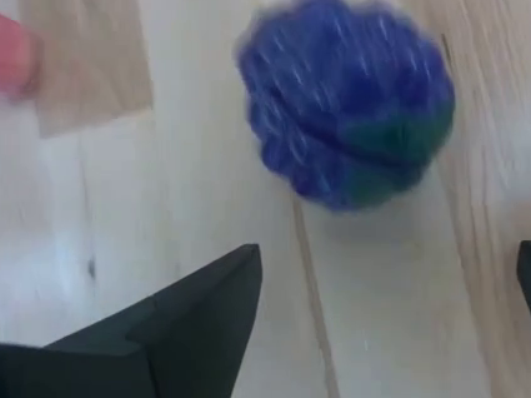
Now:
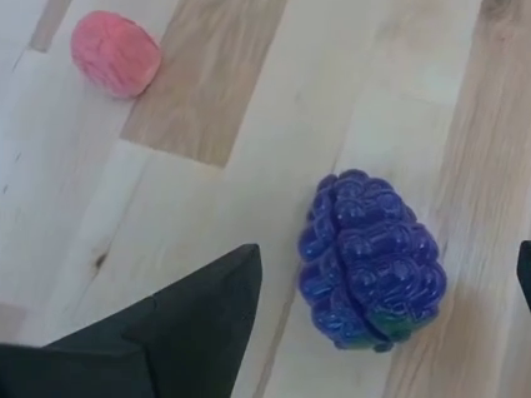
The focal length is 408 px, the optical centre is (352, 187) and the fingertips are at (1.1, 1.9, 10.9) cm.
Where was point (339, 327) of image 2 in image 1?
[333, 185]
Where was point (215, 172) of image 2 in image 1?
[147, 116]
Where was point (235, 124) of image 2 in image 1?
[139, 53]
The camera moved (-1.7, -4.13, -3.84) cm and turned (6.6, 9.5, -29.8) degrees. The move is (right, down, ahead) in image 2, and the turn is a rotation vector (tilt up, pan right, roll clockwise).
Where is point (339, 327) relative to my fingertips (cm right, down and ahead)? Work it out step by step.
In image 1: (333, 185)
Lens distortion: small
Corrected for the turn = (333, 185) rotated by (-6.6, -9.5, 29.8) degrees = (258, 204)
Disparity in y = 204 − 327 = -123 px
Pixels from centre = 204 − 187 = 17 px
Depth = (focal length × move down − pixels from centre × move ahead) / disparity = (408 × (-4.13) − 17 × (-3.84)) / (-123) = (-1685.04 − (-65.28)) / (-123) = -1619.76 / (-123) = 13.2 cm
Right of the camera = (x − centre x) × depth / focal length = (339 − 352) × 13.2 / 408 = -0.4 cm
Down from the camera = (y − centre y) × depth / focal length = (327 − 187) × 13.2 / 408 = 4.5 cm
Offset = (right, down, depth) − fingertips = (-0.4, 4.5, 13.2) − (1.1, 1.9, 10.9) = (-1.5, 2.6, 2.3) cm
Between the fingers? no
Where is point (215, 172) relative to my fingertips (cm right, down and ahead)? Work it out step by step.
In image 1: (147, 116)
Lens distortion: small
Corrected for the turn = (147, 116) rotated by (-6.6, -9.5, 29.8) degrees = (122, 42)
Disparity in y = 42 − 172 = -130 px
Pixels from centre = 42 − 187 = -145 px
Depth = (focal length × move down − pixels from centre × move ahead) / disparity = (408 × (-4.13) − (-145) × (-3.84)) / (-130) = (-1685.04 − 556.8) / (-130) = -2241.84 / (-130) = 17.2 cm
Right of the camera = (x − centre x) × depth / focal length = (215 − 352) × 17.2 / 408 = -5.8 cm
Down from the camera = (y − centre y) × depth / focal length = (172 − 187) × 17.2 / 408 = -0.6 cm
Offset = (right, down, depth) − fingertips = (-5.8, -0.6, 17.2) − (1.1, 1.9, 10.9) = (-6.9, -2.5, 6.3) cm
Between the fingers? no
